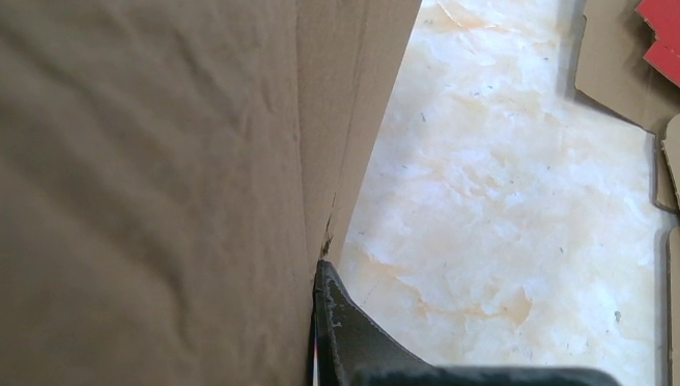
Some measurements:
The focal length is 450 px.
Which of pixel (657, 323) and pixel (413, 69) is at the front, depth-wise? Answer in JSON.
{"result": "pixel (657, 323)"}
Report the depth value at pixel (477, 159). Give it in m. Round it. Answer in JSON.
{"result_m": 0.28}
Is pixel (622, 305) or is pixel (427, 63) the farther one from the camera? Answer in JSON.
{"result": "pixel (427, 63)"}
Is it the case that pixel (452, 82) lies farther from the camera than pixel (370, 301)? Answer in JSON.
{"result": true}
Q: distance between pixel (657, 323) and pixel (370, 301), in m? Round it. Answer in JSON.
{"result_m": 0.16}
